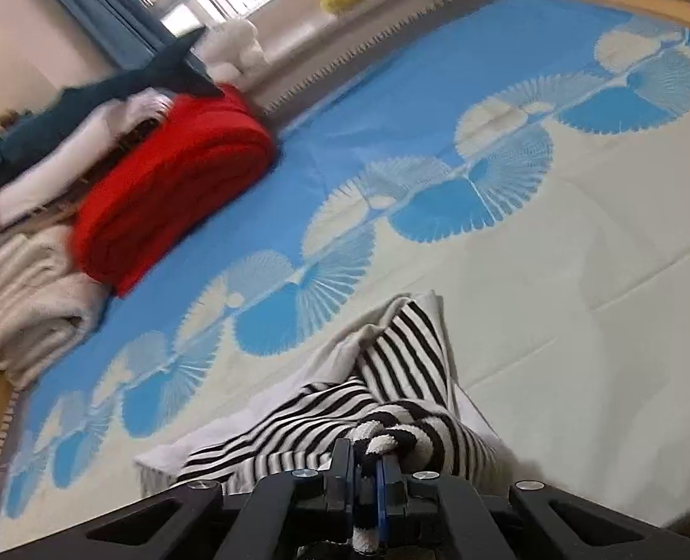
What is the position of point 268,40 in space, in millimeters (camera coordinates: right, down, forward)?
(-291, -908, 1609)

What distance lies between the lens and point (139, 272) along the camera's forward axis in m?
1.18

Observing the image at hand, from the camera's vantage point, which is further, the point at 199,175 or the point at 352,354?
the point at 199,175

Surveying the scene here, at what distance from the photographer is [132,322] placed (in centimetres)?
105.3

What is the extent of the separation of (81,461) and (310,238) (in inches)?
25.17

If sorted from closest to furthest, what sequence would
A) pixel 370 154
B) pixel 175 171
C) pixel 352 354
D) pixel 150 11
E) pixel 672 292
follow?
pixel 672 292
pixel 352 354
pixel 370 154
pixel 175 171
pixel 150 11

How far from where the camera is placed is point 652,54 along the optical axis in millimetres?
591

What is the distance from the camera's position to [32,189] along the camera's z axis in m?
1.10

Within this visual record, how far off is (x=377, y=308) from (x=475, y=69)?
0.61m

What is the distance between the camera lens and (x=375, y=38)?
1405mm

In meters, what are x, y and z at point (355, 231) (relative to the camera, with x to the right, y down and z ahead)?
(0.016, -0.075, 0.725)

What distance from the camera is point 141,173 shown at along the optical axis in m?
1.02

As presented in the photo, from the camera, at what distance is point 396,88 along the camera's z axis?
3.335 feet

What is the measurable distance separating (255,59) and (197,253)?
0.78 meters

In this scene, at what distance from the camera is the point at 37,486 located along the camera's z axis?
0.87 m

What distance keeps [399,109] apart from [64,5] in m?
1.80

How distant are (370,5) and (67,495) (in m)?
1.56

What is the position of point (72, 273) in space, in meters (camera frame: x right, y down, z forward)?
(-0.761, -0.040, 1.170)

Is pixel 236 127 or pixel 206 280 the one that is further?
pixel 236 127

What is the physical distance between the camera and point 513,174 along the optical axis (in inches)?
23.50

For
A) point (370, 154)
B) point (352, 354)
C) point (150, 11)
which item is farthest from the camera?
point (150, 11)

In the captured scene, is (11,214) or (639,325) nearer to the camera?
(639,325)

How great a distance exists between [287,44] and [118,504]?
1.42 meters
